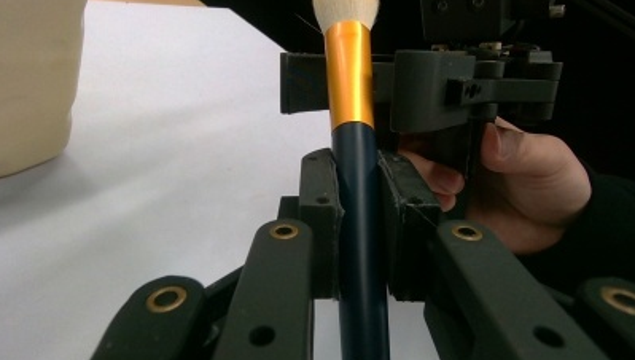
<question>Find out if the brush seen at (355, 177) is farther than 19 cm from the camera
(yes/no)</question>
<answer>no</answer>
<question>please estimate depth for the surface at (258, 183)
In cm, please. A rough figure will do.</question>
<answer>29 cm</answer>
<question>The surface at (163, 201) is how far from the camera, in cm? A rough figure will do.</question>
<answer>23 cm</answer>
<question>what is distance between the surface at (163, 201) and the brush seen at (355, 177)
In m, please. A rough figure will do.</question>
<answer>0.18 m</answer>
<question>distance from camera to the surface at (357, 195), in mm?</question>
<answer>90 mm</answer>
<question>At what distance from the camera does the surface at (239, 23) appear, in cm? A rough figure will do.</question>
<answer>54 cm</answer>
